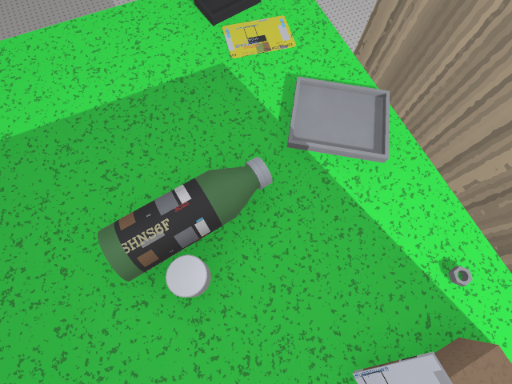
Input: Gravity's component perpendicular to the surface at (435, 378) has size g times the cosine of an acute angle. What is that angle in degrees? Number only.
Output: 44
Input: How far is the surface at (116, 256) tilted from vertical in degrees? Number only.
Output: 69
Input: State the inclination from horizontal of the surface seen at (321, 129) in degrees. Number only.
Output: 0
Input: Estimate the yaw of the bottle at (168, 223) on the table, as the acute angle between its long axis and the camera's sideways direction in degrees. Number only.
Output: 32
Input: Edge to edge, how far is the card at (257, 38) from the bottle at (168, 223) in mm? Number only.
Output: 155
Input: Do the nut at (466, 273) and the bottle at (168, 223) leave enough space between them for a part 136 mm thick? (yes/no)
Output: yes
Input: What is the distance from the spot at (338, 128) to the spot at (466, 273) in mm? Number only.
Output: 195
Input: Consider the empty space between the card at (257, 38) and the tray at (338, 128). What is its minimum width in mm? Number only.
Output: 54
